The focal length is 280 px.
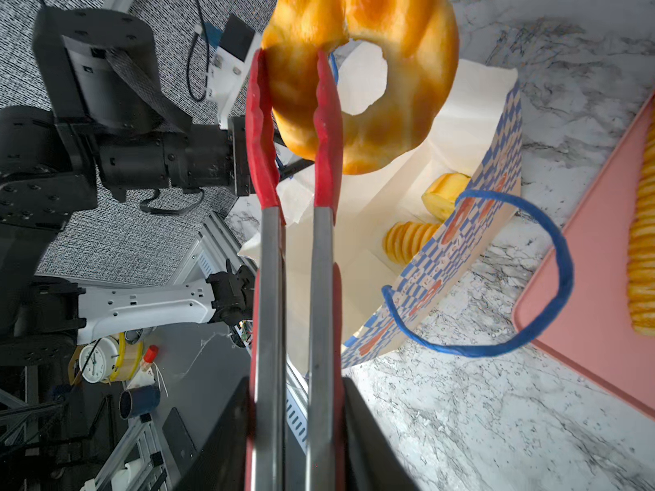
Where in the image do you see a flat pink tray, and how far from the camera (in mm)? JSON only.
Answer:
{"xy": [604, 318], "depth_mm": 372}

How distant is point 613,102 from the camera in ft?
1.350

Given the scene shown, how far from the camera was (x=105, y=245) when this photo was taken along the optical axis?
2.050 feet

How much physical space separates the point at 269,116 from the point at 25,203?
0.724ft

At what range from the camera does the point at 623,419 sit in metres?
0.354

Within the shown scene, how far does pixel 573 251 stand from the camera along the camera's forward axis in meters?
0.396

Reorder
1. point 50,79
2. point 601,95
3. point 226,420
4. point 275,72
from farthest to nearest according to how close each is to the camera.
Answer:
point 601,95, point 50,79, point 275,72, point 226,420

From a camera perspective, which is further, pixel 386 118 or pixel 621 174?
pixel 621 174

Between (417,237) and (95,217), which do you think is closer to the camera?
(417,237)

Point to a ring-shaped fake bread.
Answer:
(405, 106)

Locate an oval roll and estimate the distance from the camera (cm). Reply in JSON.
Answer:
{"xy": [447, 199], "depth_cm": 40.2}

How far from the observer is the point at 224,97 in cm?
24.2

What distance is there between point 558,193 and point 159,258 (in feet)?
2.874

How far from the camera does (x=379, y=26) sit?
0.124m

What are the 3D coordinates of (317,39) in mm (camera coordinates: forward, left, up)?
(125, 5, 90)

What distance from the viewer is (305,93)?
0.433ft

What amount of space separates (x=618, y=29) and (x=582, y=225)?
272mm

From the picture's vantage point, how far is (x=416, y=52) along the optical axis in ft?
0.423

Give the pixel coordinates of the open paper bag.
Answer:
(468, 255)

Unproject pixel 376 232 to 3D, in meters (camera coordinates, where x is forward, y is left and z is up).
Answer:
(0.513, -0.085, 0.024)

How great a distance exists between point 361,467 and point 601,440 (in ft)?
1.473
